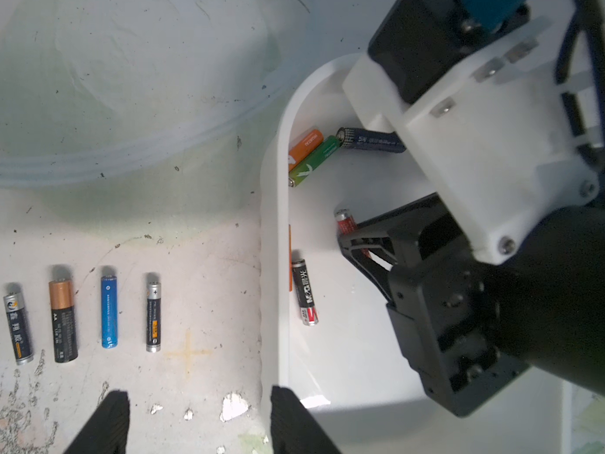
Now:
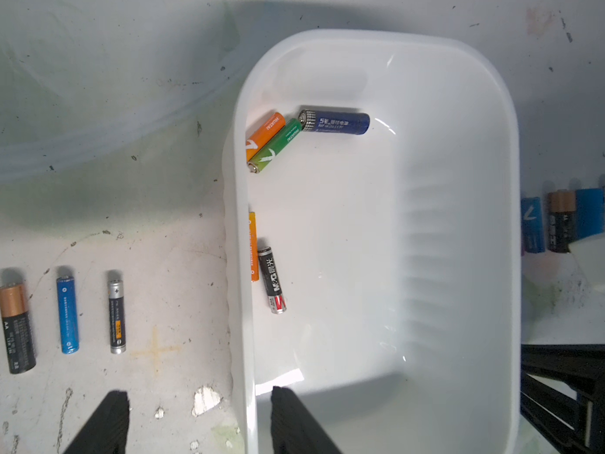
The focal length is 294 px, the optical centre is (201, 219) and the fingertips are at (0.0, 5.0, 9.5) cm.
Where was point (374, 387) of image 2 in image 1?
[407, 410]
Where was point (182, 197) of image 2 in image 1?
[220, 207]
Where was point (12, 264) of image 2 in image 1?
[63, 261]
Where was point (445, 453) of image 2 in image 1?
out of view
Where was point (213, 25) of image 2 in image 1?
[256, 47]
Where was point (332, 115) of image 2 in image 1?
[370, 134]
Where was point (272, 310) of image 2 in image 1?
[304, 321]
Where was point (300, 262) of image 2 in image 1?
[333, 275]
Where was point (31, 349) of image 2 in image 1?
[75, 341]
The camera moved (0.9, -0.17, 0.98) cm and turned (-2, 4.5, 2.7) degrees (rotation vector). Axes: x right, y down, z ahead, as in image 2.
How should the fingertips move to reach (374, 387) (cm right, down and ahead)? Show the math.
Same point in image 1: (407, 410)
Lens distortion: small
Corrected for the turn = (407, 410) rotated by (2, -4.5, -2.7) degrees = (378, 378)
Shift in y = 378 - 387 = -9 px, too small to triangulate
Depth by eye ~ 21.9 cm
Right of the camera ~ 13.0 cm
Down from the camera ~ 11.7 cm
Offset = (right, down, depth) - fingertips = (13.0, 11.7, 21.9) - (0.0, 5.0, 9.5) = (13.0, 6.7, 12.4) cm
Is that point where the fingertips would close? no
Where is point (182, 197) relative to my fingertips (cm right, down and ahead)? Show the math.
Same point in image 1: (220, 207)
Lens distortion: small
Corrected for the turn = (220, 207) rotated by (2, -4.5, -2.7) degrees = (196, 196)
Shift in x = 196 - 182 = 14 px
Pixels from centre = 196 - 201 = -5 px
Depth = (focal length * move right - pixels from centre * move ahead) / shift = (294 * 0.9 - (-5) * 0.98) / 14 = (264.6 - (-4.9)) / 14 = 269.5 / 14 = 19.2 cm
Right of the camera = (x - centre x) * depth / focal length = (182 - 201) * 19.2 / 294 = -1.2 cm
Down from the camera = (y - centre y) * depth / focal length = (197 - 219) * 19.2 / 294 = -1.4 cm
Offset = (right, down, depth) - fingertips = (-1.2, -1.4, 19.2) - (0.0, 5.0, 9.5) = (-1.2, -6.4, 9.7) cm
Is that point where the fingertips would close? no
